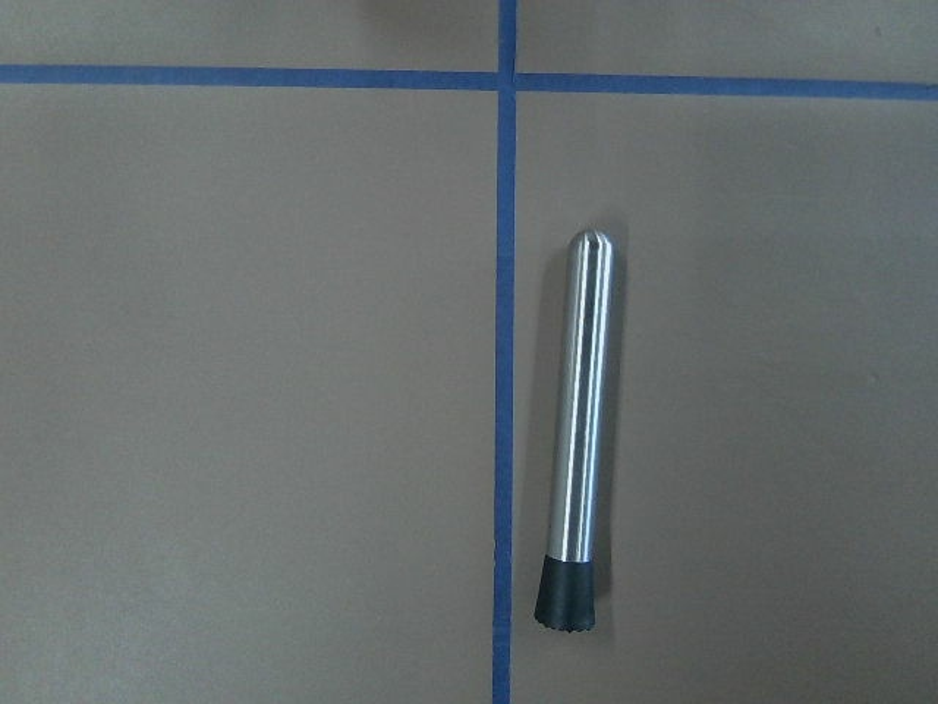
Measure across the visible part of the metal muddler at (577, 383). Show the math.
Real span ~ 20.8 cm
Endpoints: (564, 630), (586, 233)
Span in the image = sqrt((586 - 564)**2 + (630 - 233)**2) = 398 px
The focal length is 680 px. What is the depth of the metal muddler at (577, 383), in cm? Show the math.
Distance from the camera = focal length * real span / span in the image = 680 * 20.8 / 398 = 35.5 cm
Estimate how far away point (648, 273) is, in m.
0.374
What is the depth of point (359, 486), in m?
0.373
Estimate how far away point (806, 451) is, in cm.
37.9
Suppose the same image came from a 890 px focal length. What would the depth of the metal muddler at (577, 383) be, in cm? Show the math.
Distance from the camera = focal length * real span / span in the image = 890 * 20.8 / 398 = 46.5 cm
